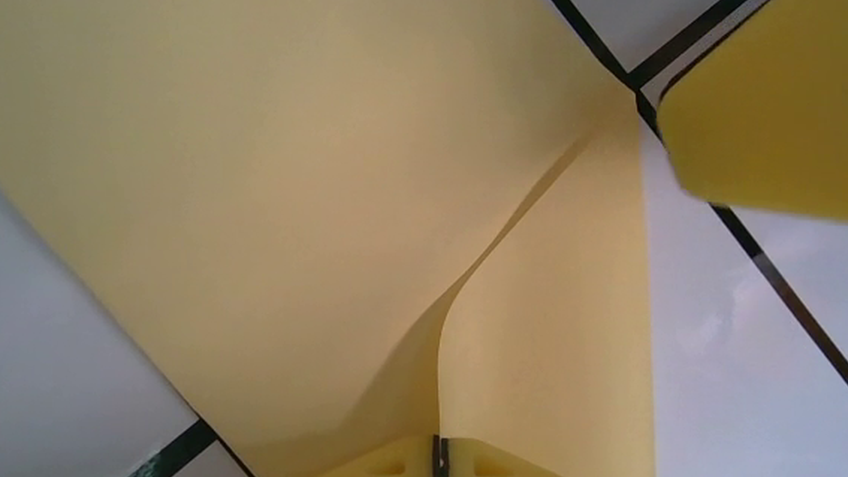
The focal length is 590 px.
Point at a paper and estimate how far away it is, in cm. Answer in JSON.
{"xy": [274, 108], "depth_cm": 10.0}
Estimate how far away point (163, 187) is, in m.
0.092
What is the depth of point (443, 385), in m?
0.099
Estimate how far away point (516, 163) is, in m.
0.111
